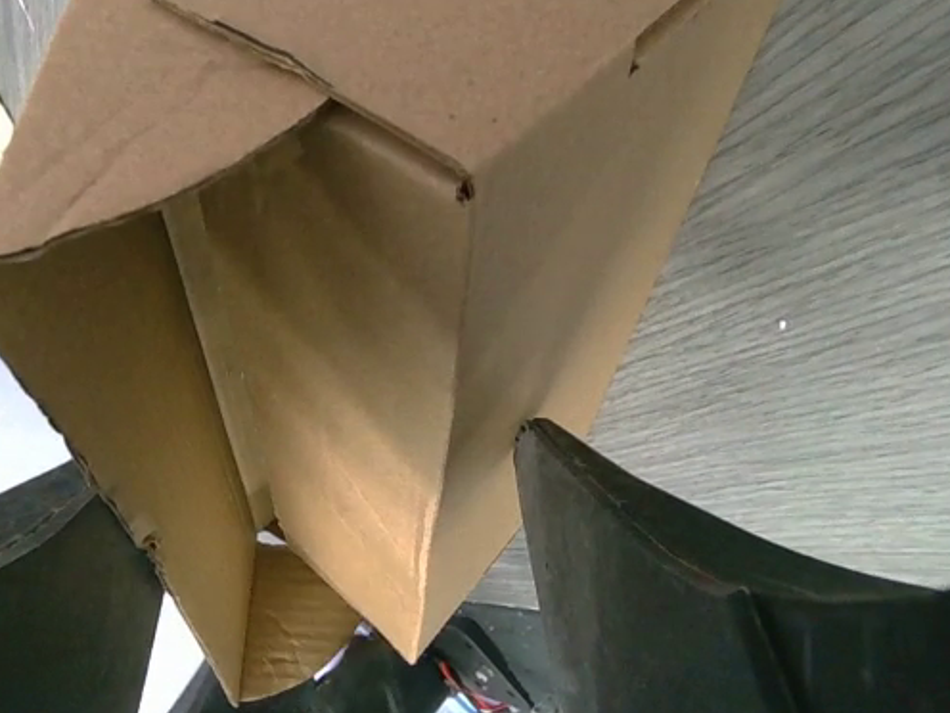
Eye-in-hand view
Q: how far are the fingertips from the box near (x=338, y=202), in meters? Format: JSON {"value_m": 0.069}
